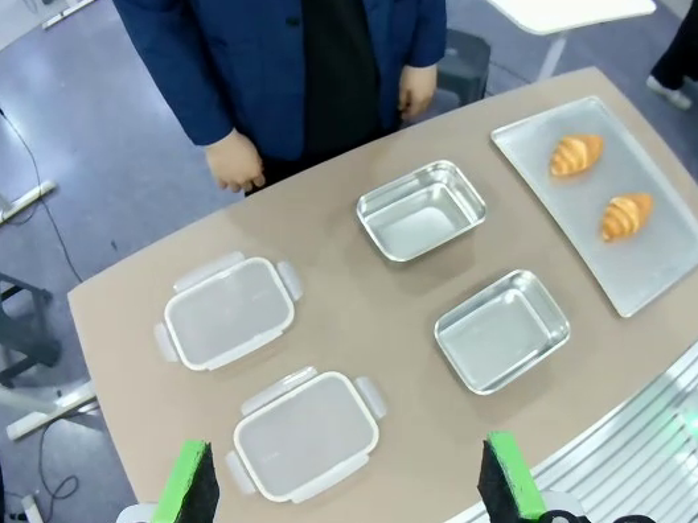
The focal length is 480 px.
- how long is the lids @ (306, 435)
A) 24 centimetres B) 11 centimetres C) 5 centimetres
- A
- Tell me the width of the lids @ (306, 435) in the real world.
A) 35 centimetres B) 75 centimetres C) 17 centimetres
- C
